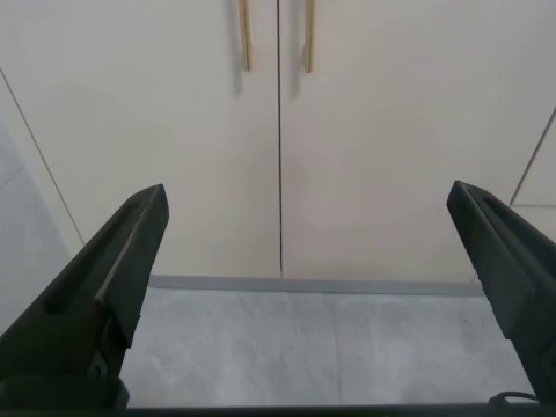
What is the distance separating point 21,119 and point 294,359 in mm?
640

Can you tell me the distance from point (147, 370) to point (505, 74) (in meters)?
0.79

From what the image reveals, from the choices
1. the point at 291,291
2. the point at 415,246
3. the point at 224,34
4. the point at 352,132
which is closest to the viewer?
the point at 224,34

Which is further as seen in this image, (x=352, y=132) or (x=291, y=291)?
(x=291, y=291)

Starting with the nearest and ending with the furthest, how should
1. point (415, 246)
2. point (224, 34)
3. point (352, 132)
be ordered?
point (224, 34), point (352, 132), point (415, 246)

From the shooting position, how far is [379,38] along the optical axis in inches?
19.05

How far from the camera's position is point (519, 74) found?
0.51 meters

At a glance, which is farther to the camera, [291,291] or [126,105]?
[291,291]

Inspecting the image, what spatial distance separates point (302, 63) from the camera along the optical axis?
507 mm

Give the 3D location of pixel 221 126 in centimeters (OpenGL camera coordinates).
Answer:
(-8.6, 12.3, -57.0)

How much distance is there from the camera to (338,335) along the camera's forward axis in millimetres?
804

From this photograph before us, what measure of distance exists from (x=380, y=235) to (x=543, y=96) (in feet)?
1.08

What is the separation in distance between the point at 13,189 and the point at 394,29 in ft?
2.06

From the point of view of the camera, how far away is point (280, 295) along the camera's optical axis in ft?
2.88

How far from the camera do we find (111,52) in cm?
50.6

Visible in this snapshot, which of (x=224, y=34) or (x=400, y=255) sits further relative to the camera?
(x=400, y=255)

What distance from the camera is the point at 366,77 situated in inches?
20.32

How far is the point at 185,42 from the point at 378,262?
52.2 centimetres

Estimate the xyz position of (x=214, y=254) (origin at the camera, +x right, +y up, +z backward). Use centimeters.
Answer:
(-12.6, -9.0, -74.6)

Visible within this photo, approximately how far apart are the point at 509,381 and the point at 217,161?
27.49 inches

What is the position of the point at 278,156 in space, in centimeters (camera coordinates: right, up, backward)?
(-0.1, 8.2, -60.0)

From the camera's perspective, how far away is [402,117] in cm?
55.2

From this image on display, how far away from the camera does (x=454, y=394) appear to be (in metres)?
0.71
